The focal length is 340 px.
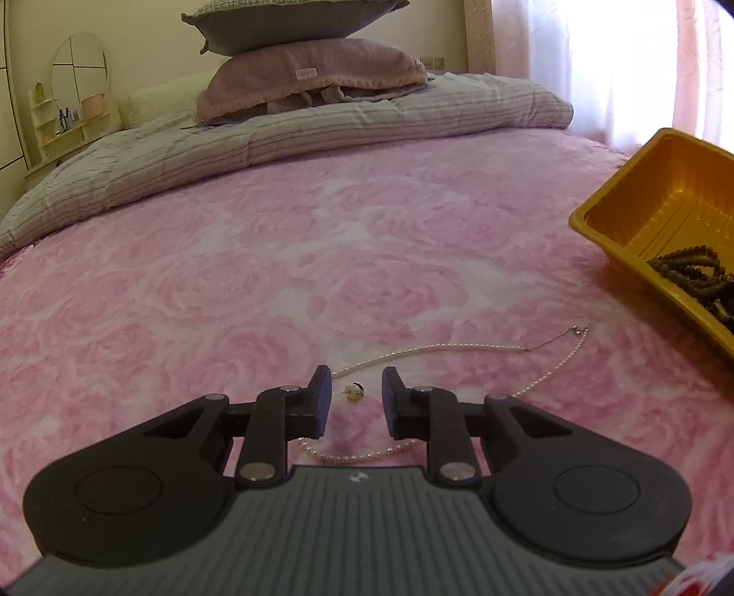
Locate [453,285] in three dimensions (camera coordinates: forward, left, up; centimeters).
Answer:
(26.3, -7.4, 0.4)

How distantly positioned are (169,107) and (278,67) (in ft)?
3.85

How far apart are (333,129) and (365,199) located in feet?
0.79

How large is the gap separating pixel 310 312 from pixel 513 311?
149mm

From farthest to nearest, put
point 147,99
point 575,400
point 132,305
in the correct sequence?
1. point 147,99
2. point 132,305
3. point 575,400

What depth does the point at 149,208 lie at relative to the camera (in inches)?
18.85

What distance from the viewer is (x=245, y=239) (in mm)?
355

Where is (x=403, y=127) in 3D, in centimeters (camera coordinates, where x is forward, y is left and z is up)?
(60.3, -8.5, 31.4)

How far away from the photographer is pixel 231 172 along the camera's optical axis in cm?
56.7

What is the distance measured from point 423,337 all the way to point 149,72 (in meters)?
2.04

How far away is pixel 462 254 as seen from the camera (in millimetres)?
299

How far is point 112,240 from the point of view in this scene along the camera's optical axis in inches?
15.56

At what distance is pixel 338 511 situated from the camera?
50 millimetres

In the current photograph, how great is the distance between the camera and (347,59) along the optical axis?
57.6cm

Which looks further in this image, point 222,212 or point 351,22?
point 351,22

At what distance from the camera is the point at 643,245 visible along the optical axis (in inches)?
9.96

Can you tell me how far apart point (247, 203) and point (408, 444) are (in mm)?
387

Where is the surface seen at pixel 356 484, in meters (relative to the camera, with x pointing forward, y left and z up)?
(0.057, 0.000, -0.037)

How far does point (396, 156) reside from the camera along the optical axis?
1.840 feet

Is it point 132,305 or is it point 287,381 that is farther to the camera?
point 132,305

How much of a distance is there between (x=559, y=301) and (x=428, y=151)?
438 mm

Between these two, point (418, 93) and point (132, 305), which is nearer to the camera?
point (132, 305)

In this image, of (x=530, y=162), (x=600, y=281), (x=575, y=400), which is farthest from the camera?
(x=530, y=162)
